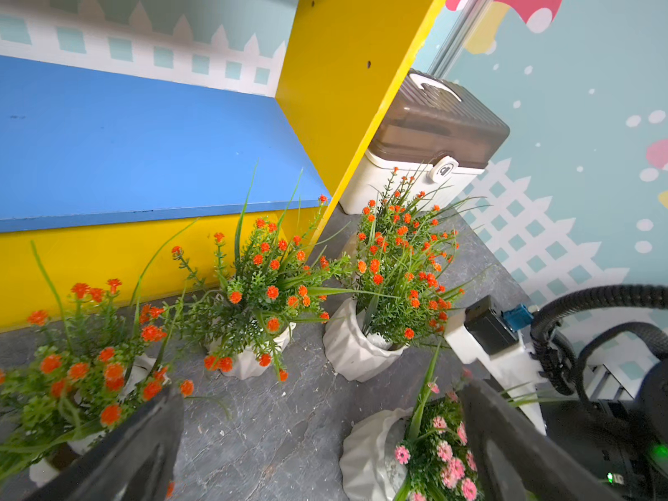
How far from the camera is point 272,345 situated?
0.200 metres

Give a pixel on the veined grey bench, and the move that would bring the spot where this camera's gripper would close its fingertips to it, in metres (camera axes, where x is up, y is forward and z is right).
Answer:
[285,434], offset (-0.134, 0.203, -0.047)

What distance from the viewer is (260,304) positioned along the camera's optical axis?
213 mm

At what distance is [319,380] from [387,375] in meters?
0.102

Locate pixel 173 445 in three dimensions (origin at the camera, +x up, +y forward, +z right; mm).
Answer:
(-61, 92, -53)

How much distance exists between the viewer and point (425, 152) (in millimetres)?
500

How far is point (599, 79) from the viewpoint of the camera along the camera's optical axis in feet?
1.788

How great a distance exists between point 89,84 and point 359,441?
435 mm

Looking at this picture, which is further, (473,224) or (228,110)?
(473,224)

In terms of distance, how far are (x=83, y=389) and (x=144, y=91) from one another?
295 millimetres

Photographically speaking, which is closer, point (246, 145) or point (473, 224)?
point (246, 145)

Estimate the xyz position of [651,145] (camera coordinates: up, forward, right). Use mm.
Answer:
(171, 508, 552)

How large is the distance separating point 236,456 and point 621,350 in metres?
0.746

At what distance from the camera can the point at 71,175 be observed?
21.0 cm

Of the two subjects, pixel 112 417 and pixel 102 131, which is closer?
pixel 112 417

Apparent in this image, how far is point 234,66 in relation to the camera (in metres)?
0.528

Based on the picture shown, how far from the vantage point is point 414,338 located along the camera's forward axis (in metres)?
0.273

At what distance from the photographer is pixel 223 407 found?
28.8 centimetres
